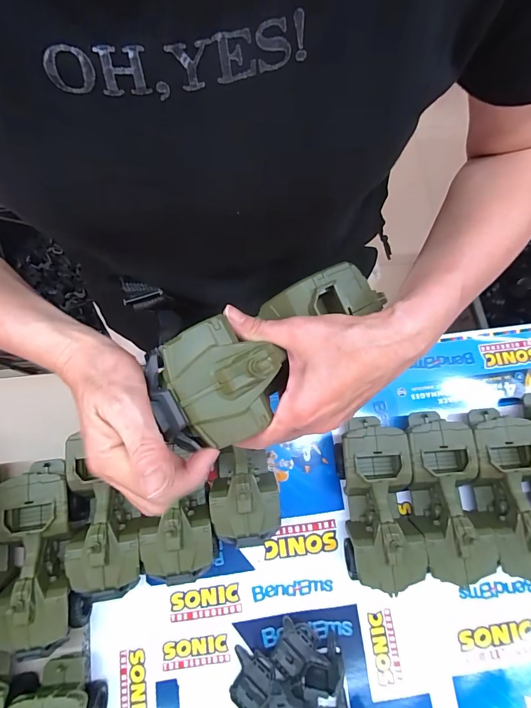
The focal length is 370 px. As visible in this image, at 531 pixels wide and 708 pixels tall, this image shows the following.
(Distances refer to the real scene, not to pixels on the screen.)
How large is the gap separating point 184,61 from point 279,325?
146 mm

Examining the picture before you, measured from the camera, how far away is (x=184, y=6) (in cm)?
12.7

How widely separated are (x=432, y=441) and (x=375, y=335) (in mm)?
272

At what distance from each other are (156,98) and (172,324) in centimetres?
19.6

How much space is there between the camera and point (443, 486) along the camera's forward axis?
0.43m

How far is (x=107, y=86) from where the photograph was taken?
0.462ft

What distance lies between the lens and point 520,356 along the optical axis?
0.53 m

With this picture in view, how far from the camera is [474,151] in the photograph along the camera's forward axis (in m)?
0.30

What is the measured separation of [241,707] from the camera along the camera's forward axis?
1.321 ft

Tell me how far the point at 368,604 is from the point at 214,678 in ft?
0.65

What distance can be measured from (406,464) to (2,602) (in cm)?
46.5

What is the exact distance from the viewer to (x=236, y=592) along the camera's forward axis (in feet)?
1.47

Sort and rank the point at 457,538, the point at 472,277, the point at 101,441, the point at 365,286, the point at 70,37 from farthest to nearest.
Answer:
the point at 457,538 → the point at 365,286 → the point at 472,277 → the point at 101,441 → the point at 70,37

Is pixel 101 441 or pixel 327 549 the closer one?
pixel 101 441

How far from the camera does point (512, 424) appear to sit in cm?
44.7

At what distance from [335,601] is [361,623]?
38 millimetres

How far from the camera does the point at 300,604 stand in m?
0.45

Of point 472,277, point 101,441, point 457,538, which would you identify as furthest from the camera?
point 457,538

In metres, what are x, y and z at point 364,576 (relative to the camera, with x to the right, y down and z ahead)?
(0.108, 0.244, 0.401)

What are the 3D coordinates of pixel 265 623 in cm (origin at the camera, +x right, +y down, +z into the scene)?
(0.0, 32.5, 44.0)

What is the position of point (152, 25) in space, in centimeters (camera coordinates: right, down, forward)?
(-4.0, -11.7, 13.1)

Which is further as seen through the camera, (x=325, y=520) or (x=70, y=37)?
(x=325, y=520)
